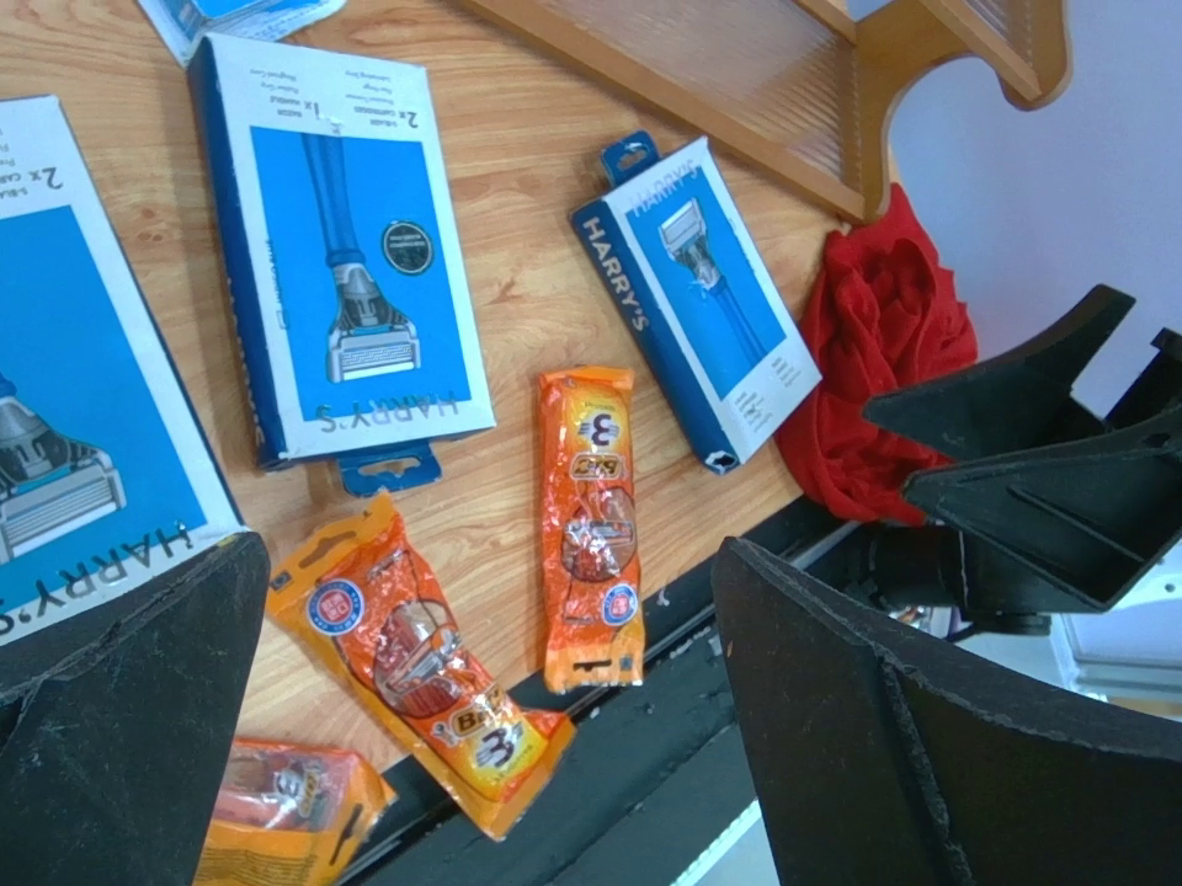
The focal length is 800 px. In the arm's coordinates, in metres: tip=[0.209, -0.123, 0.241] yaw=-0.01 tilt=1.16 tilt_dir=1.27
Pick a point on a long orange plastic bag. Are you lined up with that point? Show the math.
Long orange plastic bag: pixel (304, 801)
Going straight down, the gripper lands at: (205, 581)
Gap right in the picture: about 0.050 m
Gap up in the picture: about -0.090 m
Picture right, in the arm's axes = (cos(yaw), sin(yaw)) = (cos(-0.01), sin(-0.01)) = (1.000, -0.010)
Picture up, in the arm's axes = (-sin(yaw), cos(yaw)) = (0.010, 1.000)
Move = gap right * picture right + gap up * picture up = 0.050 * (1.000, -0.010) + (-0.090) * (0.010, 1.000) = (0.049, -0.090) m
Goal = tip + move = (0.209, -0.123) + (0.049, -0.090) = (0.258, -0.213) m
Length of the move = sqrt(0.049^2 + (-0.090)^2) = 0.102 m
Lined up (within 0.02 m)? 0.102 >= 0.02, so no
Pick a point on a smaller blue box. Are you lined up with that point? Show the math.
Smaller blue box: pixel (665, 238)
Going straight down, the gripper lands at: (205, 581)
Gap right in the picture: about 0.263 m
Gap up in the picture: about 0.221 m
Picture right, in the arm's axes = (cos(yaw), sin(yaw)) = (cos(-0.01), sin(-0.01)) = (1.000, -0.010)
Picture up, in the arm's axes = (-sin(yaw), cos(yaw)) = (0.010, 1.000)
Move = gap right * picture right + gap up * picture up = 0.263 * (1.000, -0.010) + 0.221 * (0.010, 1.000) = (0.265, 0.218) m
Goal = tip + move = (0.209, -0.123) + (0.265, 0.218) = (0.474, 0.095) m
Length of the move = sqrt(0.265^2 + 0.218^2) = 0.343 m
Lined up (within 0.02 m)? 0.343 >= 0.02, so no
